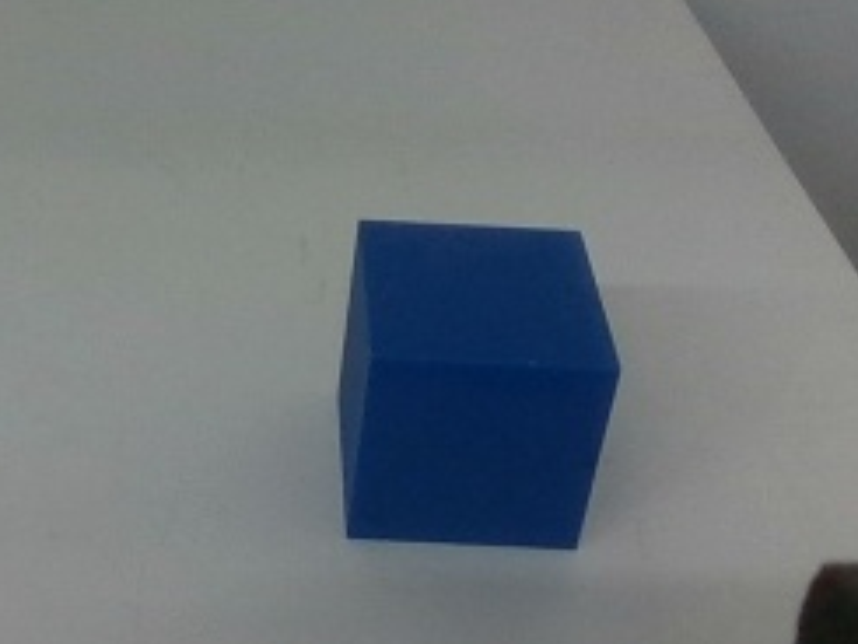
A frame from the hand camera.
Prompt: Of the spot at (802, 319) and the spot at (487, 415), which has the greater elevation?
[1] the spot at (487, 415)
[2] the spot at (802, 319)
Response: [1]

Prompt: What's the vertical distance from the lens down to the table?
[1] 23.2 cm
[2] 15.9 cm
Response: [1]

